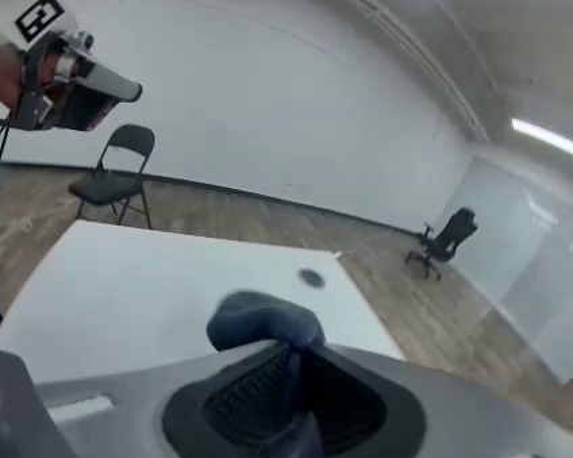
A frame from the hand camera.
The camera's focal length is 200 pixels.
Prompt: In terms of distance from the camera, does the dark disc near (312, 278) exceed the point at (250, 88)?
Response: no

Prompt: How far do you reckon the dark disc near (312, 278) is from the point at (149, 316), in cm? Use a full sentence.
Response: Taking depth into account, the dark disc near (312, 278) and the point at (149, 316) are 30.1 cm apart.

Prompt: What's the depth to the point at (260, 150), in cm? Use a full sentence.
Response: The point at (260, 150) appears at a camera distance of 247.7 cm.

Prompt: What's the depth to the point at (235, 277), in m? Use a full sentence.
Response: The depth of the point at (235, 277) is 0.347 m.

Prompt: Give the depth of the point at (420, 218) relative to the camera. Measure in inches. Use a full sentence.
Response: Looking through the camera, the point at (420, 218) is about 151.7 in away.

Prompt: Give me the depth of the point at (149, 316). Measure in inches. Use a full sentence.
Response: From where the picture was taken, the point at (149, 316) is about 8.9 in away.

